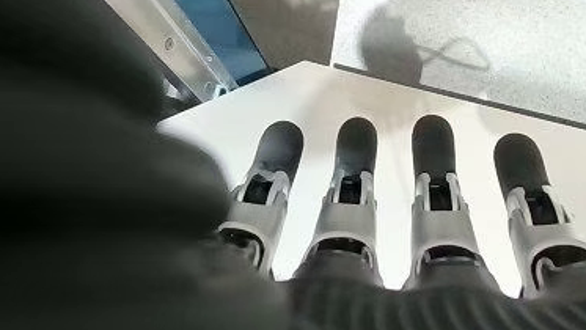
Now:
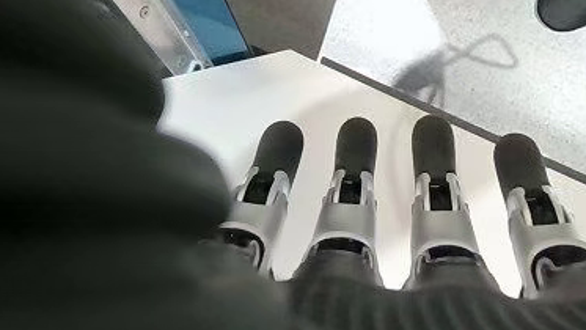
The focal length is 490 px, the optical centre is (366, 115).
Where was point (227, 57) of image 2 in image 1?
[249, 76]
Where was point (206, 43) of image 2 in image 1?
[229, 66]
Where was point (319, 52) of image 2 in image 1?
[331, 59]
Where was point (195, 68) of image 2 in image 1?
[221, 92]
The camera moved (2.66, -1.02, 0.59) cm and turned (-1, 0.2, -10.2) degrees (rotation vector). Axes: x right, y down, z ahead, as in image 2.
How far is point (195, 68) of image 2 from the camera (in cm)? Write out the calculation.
In image 1: (221, 92)
Lens distortion: small
Without the rotation = (221, 92) rotated by (1, -0.2, 10.2) degrees = (226, 58)
Shift in x = 226 − 195 = 31 px
Pixels from centre = 226 − 366 = -140 px
Depth = (focal length × move right − pixels from centre × move ahead) / shift = (490 × 2.66 − (-140) × 0.59) / 31 = (1303.4 − (-82.6)) / 31 = 1386 / 31 = 44.7 cm
